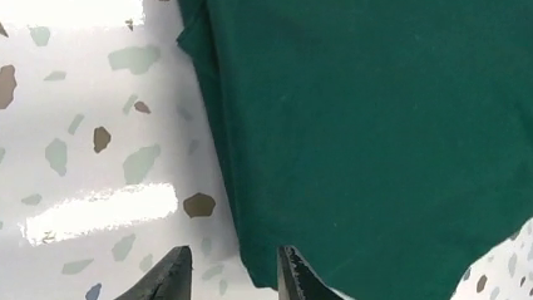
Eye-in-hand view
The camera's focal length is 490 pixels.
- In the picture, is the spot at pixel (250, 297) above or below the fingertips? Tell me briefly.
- In the picture, the spot at pixel (250, 297) is below the fingertips.
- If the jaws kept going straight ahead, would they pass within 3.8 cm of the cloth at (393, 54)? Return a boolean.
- False
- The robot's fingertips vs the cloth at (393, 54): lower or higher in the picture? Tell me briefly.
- In the picture, the robot's fingertips appear lower than the cloth at (393, 54).
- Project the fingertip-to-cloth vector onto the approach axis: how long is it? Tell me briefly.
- About 13.7 cm along the axis.
